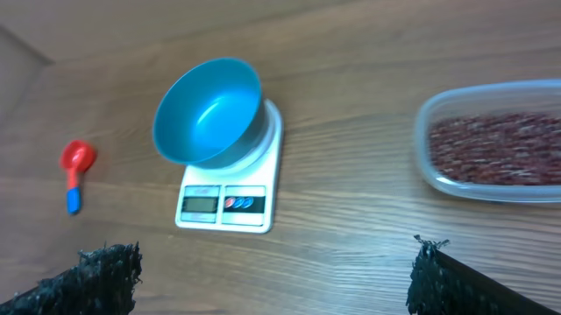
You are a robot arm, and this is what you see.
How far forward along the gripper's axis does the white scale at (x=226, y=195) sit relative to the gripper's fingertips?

~27.6 cm

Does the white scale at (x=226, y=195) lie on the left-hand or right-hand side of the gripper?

Left

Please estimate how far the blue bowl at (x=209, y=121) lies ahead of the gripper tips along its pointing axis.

~36.5 cm

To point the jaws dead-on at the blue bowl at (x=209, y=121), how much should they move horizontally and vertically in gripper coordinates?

11.3 cm to the left and 6.6 cm down

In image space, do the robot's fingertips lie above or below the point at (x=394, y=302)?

Above

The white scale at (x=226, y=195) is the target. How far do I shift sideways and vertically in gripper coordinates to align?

7.6 cm to the left and 14.9 cm down

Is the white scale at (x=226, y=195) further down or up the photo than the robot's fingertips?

Up

